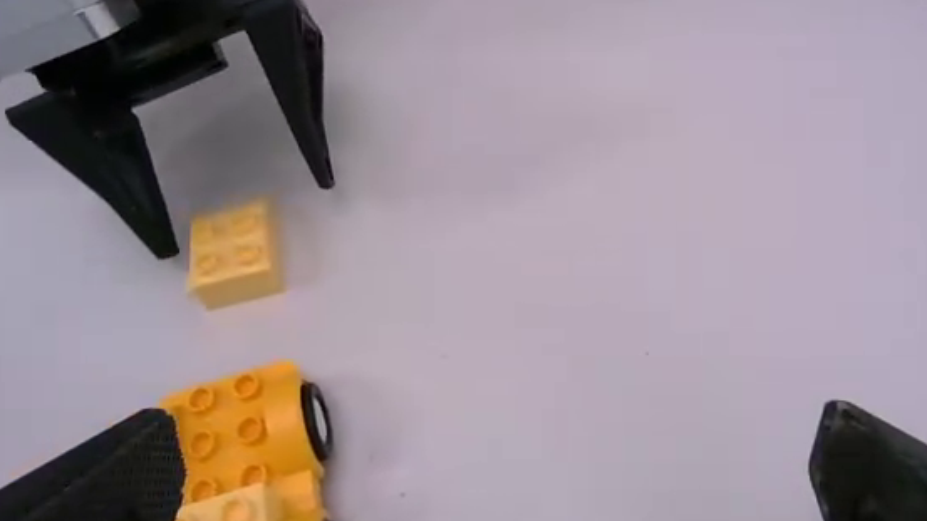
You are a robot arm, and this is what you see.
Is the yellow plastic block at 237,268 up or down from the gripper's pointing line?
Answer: down
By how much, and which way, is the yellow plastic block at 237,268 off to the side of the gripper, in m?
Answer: 0.103 m left
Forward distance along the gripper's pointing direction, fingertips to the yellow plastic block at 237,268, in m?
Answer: 0.154 m
